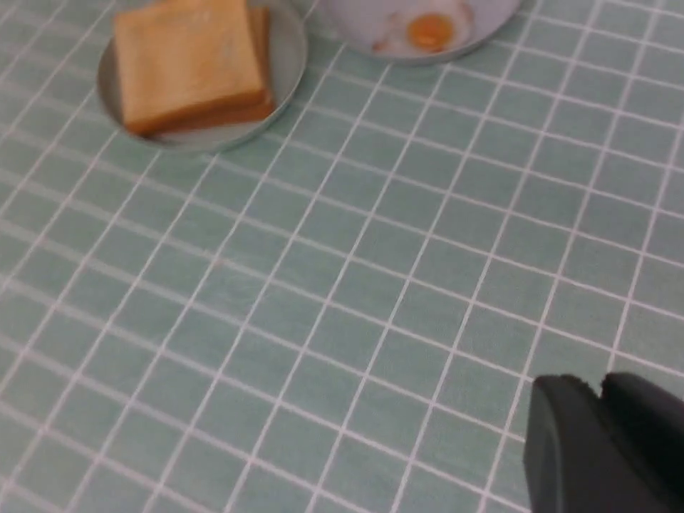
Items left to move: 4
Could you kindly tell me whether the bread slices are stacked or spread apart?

The bread slices are stacked one on top of the other.

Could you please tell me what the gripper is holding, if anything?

Nothing that can be seen.

how far away is the sandwich at [186, 61] from the point at [653, 389]
Roughly is fine.

about 20 inches

I'd like the distance from the camera to the sandwich at [186, 61]. Roughly is fine.

about 21 inches

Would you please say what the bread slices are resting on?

The bread slices are on a round, greyish plate.

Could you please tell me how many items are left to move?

There are 4 items left to move.

Tell me the distance from the viewpoint to the point at [377, 189]. Roughly is fine.

about 21 inches

Give the 3D distance separating the point at [592, 202] and the point at [377, 189]. Roughly is fine.

about 6 inches

